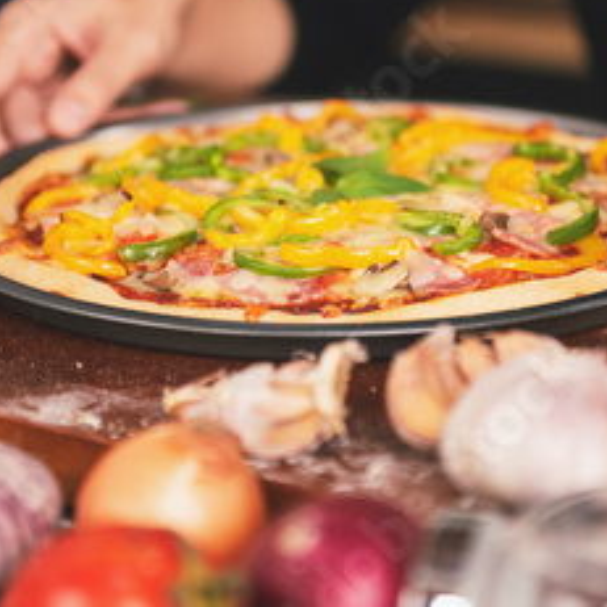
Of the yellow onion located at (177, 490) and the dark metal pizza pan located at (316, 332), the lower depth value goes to the yellow onion.
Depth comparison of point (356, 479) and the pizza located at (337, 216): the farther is the pizza located at (337, 216).
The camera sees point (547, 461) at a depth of 64 centimeters.
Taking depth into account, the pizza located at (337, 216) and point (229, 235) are 5 centimeters apart.
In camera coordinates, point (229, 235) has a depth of 95 centimeters.
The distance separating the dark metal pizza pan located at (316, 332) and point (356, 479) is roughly 8 centimeters.
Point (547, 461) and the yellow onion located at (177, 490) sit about 11 centimeters from each other.
